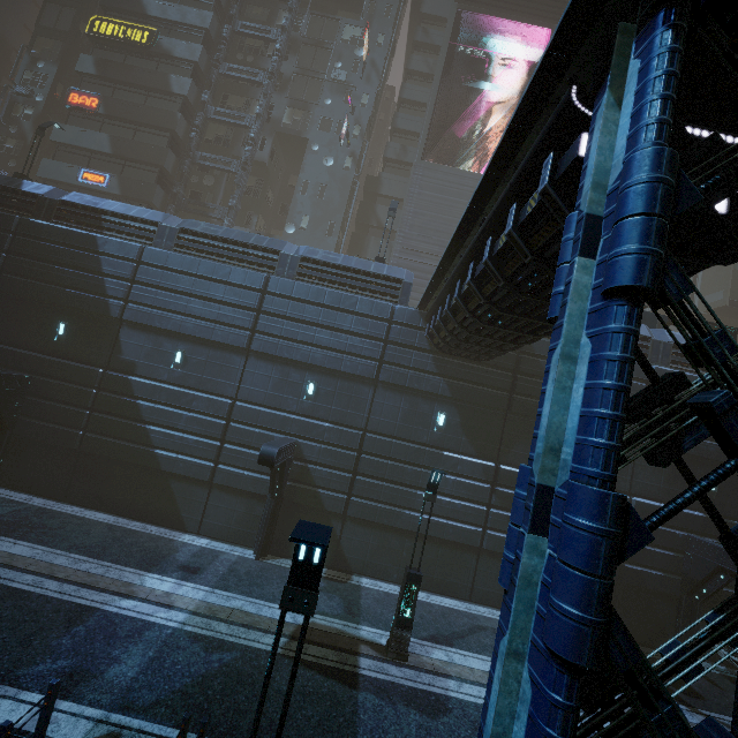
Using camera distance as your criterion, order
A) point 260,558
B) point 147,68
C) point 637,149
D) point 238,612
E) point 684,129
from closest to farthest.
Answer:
point 637,149 < point 684,129 < point 238,612 < point 260,558 < point 147,68

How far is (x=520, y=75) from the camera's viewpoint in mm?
46969

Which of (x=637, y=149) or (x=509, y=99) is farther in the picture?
(x=509, y=99)

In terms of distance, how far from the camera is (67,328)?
16.8 metres

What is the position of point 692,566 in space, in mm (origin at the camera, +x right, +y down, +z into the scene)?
(13457, 8227, 15352)

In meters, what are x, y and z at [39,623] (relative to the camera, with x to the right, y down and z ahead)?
(-8.06, 6.23, 9.04)

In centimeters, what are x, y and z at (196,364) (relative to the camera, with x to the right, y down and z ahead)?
(-782, -18, 1673)

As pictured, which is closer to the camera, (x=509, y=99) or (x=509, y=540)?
(x=509, y=540)

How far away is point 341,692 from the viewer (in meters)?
9.13

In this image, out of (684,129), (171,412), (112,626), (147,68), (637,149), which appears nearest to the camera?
(637,149)

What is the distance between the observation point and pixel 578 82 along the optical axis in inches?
198

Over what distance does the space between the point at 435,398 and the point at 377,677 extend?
10093mm

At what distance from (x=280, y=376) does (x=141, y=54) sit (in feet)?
103

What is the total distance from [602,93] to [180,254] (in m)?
17.3

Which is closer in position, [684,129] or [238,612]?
[684,129]

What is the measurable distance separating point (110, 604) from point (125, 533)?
4.92m

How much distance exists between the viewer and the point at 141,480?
53.0 feet

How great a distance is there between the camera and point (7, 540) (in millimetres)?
12195

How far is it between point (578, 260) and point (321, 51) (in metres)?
39.6

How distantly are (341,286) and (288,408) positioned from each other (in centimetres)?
622

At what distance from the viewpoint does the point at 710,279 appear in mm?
36688

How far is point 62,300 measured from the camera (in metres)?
16.8

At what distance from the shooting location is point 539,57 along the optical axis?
121 feet
